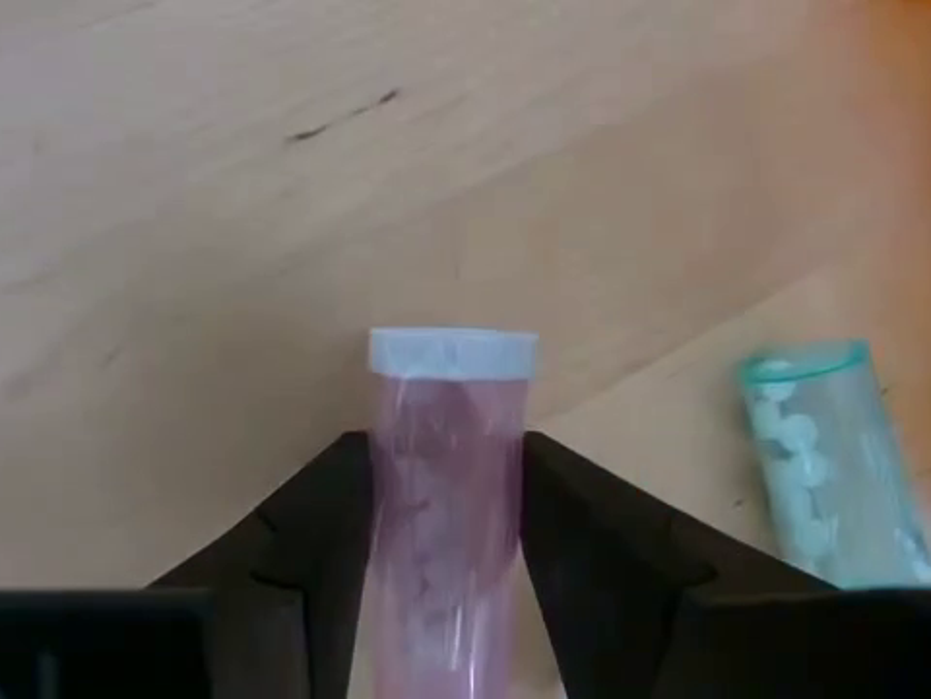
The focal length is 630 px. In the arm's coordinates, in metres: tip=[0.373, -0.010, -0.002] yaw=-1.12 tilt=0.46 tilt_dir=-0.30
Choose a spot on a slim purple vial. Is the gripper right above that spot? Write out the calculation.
Slim purple vial: pixel (445, 534)
Spot straight below the gripper: (436, 467)
Gap right in the picture: about -0.003 m
Gap up in the picture: about -0.009 m
Picture right, in the arm's axes = (cos(yaw), sin(yaw)) = (cos(-1.12), sin(-1.12)) = (0.436, -0.900)
Picture up, in the arm's axes = (-sin(yaw), cos(yaw)) = (0.900, 0.436)
Move = gap right * picture right + gap up * picture up = -0.003 * (0.436, -0.900) + (-0.009) * (0.900, 0.436) = (-0.009, -0.001) m
Target = tip + move = (0.373, -0.010) + (-0.009, -0.001) = (0.364, -0.011) m
Length of the move = sqrt((-0.009)^2 + (-0.001)^2) = 0.009 m
Lined up (within 0.02 m)? 0.009 < 0.02, so yes
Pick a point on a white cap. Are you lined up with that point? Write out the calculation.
White cap: pixel (452, 350)
Spot straight below the gripper: (436, 467)
Gap right in the picture: about -0.002 m
Gap up in the picture: about 0.020 m
Picture right, in the arm's axes = (cos(yaw), sin(yaw)) = (cos(-1.12), sin(-1.12)) = (0.436, -0.900)
Picture up, in the arm's axes = (-sin(yaw), cos(yaw)) = (0.900, 0.436)
Move = gap right * picture right + gap up * picture up = -0.002 * (0.436, -0.900) + 0.020 * (0.900, 0.436) = (0.017, 0.011) m
Target = tip + move = (0.373, -0.010) + (0.017, 0.011) = (0.390, 0.001) m
Length of the move = sqrt(0.017^2 + 0.011^2) = 0.02025 m
Lined up (within 0.02 m)? 0.02025 >= 0.02, so no
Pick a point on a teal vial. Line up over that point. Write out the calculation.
Teal vial: pixel (817, 476)
Spot straight below the gripper: (436, 467)
Gap right in the picture: about 0.080 m
Gap up in the picture: about -0.007 m
Picture right, in the arm's axes = (cos(yaw), sin(yaw)) = (cos(-1.12), sin(-1.12)) = (0.436, -0.900)
Picture up, in the arm's axes = (-sin(yaw), cos(yaw)) = (0.900, 0.436)
Move = gap right * picture right + gap up * picture up = 0.080 * (0.436, -0.900) + (-0.007) * (0.900, 0.436) = (0.029, -0.075) m
Target = tip + move = (0.373, -0.010) + (0.029, -0.075) = (0.402, -0.085) m
Length of the move = sqrt(0.029^2 + (-0.075)^2) = 0.080 m
Lined up before moving (within 0.02 m)? 0.080 >= 0.02, so no
